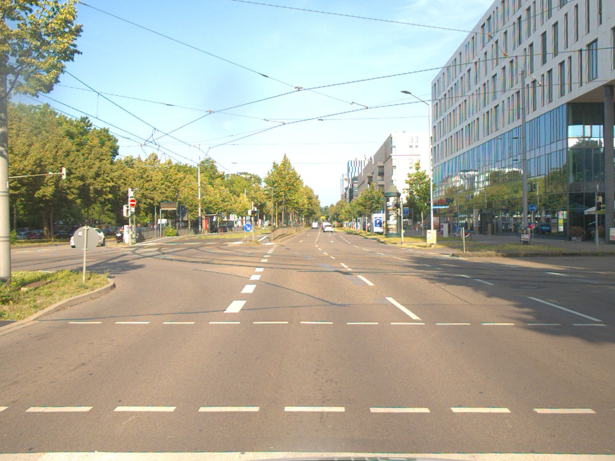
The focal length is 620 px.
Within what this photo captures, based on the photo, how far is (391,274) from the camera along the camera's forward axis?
57.9ft

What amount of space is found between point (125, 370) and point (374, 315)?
472 cm

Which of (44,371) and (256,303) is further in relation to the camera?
(256,303)

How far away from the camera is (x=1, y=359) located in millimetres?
7014

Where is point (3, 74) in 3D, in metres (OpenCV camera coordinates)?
(-5.23, -2.56, 10.92)

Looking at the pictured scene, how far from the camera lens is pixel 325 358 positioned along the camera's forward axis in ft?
23.3

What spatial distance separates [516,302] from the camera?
11.8 meters

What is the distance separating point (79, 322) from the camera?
9.64 meters

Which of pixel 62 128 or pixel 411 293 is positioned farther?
pixel 62 128

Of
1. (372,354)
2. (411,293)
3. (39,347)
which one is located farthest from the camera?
(411,293)

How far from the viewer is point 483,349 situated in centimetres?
753

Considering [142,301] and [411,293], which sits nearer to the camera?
[142,301]

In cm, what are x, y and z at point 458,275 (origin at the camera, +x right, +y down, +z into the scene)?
(425, 122, 1733)

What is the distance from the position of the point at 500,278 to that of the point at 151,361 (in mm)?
11814

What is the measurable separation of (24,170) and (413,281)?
4912cm

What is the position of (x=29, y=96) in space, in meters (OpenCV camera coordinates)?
(-4.88, -2.26, 11.13)

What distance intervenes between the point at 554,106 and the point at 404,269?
126ft

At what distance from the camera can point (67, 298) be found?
11.7m

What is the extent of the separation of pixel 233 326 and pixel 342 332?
1.66 m

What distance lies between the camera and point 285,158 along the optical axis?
76.9 metres

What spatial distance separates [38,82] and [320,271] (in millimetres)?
10382

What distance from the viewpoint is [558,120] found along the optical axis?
167ft

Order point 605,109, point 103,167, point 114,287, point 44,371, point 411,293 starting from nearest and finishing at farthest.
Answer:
point 44,371 < point 411,293 < point 114,287 < point 605,109 < point 103,167
